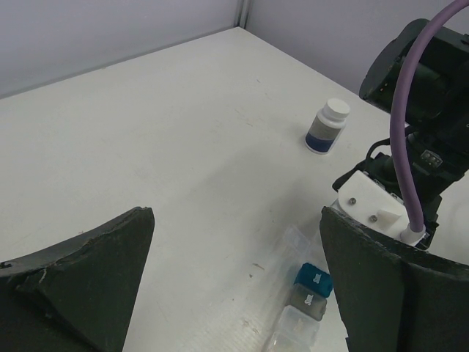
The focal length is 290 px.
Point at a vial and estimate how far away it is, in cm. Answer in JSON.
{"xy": [330, 122], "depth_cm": 45.2}
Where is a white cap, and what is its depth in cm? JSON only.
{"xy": [335, 109], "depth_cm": 44.2}
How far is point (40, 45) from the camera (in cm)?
46.9
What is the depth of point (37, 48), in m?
0.468
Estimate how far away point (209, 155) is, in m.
0.451
